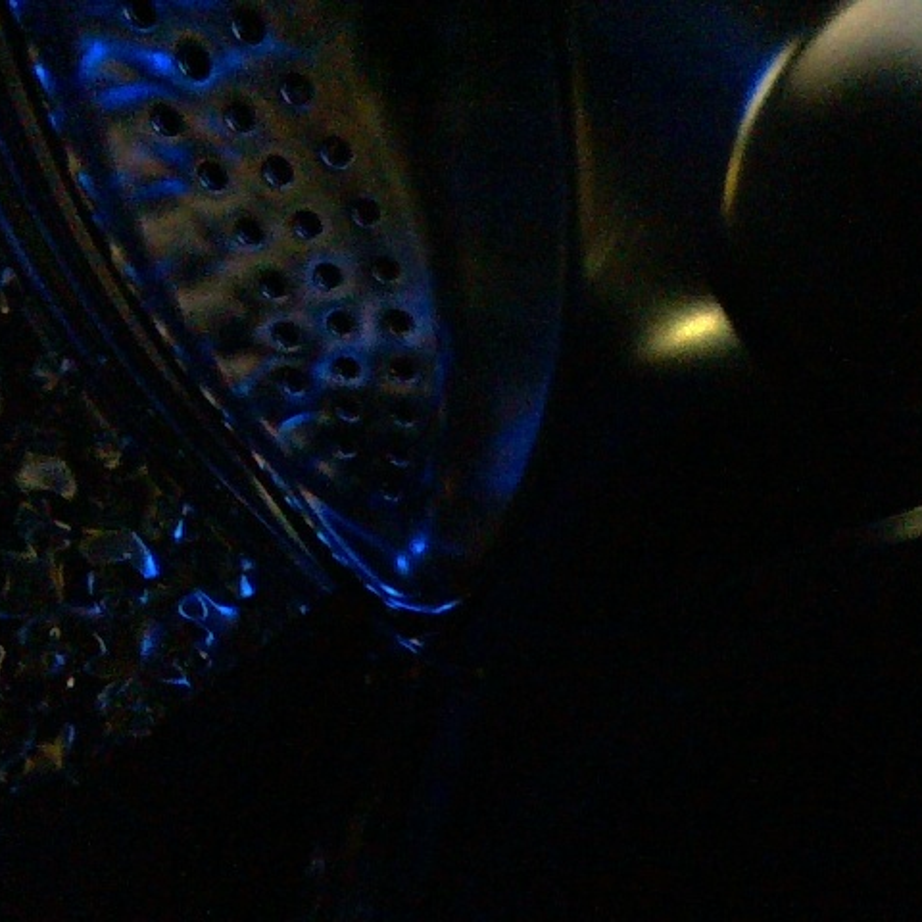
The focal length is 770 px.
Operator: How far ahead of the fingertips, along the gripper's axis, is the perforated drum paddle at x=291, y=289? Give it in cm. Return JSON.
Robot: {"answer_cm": 15.8}
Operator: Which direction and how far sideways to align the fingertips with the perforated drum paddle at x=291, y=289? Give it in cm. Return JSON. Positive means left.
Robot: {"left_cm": 10.0}
